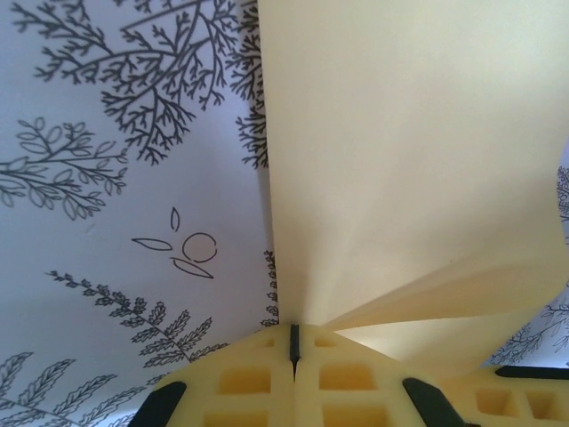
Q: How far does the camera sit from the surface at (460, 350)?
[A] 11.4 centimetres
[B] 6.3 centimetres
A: [A]
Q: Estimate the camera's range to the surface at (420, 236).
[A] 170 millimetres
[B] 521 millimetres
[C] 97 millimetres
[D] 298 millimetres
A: [C]
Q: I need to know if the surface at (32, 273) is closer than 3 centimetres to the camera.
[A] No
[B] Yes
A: [A]
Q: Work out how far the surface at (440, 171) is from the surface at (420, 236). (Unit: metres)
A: 0.019 metres
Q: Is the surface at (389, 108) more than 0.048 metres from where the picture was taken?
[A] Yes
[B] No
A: [A]
